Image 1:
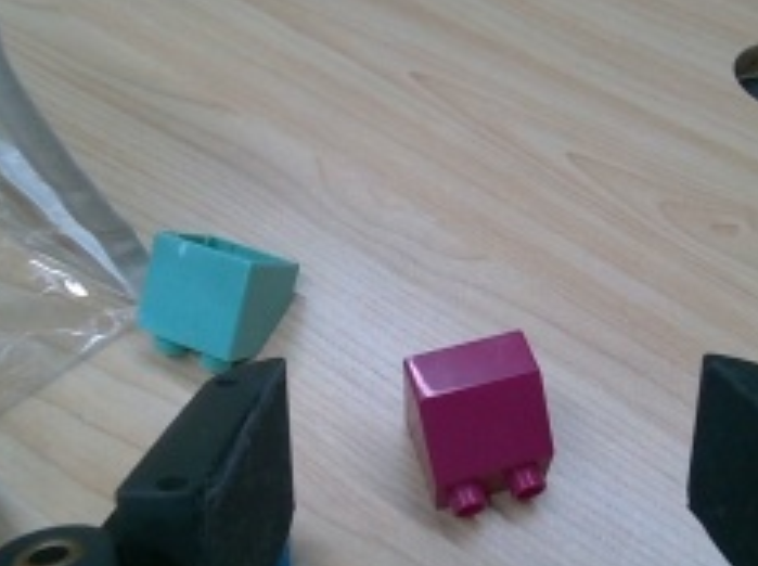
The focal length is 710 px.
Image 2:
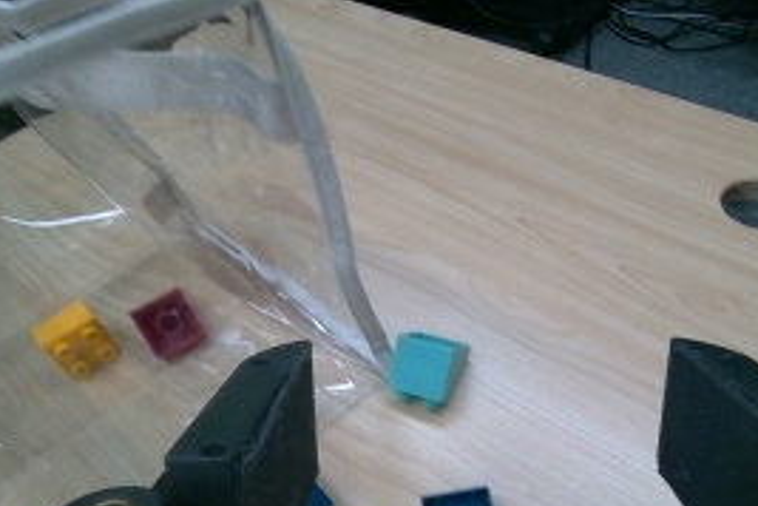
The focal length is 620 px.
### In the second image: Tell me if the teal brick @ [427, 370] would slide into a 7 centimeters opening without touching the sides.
yes

